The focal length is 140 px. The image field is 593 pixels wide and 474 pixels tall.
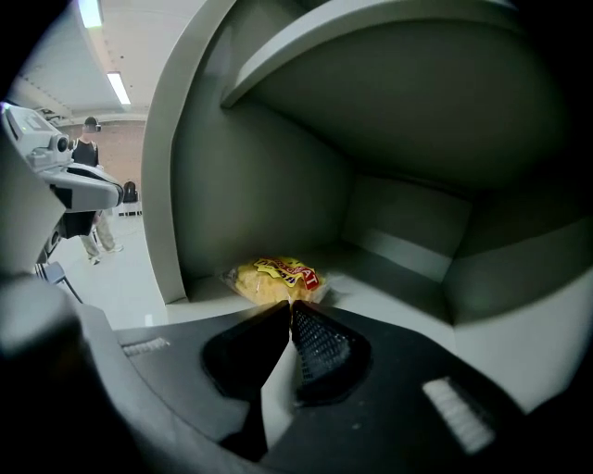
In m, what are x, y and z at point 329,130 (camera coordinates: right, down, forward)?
(0.049, -0.149, 0.171)

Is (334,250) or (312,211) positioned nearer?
(312,211)

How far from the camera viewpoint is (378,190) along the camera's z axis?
31.1 cm

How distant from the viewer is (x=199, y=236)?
13.4 cm

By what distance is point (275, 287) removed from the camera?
141mm

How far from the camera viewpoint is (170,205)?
82 millimetres

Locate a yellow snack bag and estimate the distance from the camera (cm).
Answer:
(274, 279), 14.6 cm

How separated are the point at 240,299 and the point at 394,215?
35.4 cm

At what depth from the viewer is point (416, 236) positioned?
0.264 meters

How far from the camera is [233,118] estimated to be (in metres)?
0.110

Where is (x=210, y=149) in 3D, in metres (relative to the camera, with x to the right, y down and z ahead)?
(-0.080, -0.080, 0.110)

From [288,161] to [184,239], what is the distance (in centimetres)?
15.9

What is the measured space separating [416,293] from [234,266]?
0.302 metres

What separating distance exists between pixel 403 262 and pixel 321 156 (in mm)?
304

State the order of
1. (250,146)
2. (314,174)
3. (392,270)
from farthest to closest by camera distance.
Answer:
1. (392,270)
2. (314,174)
3. (250,146)

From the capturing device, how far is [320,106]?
4.58 inches

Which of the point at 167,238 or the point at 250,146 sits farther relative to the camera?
the point at 250,146

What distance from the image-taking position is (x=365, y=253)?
1.098ft
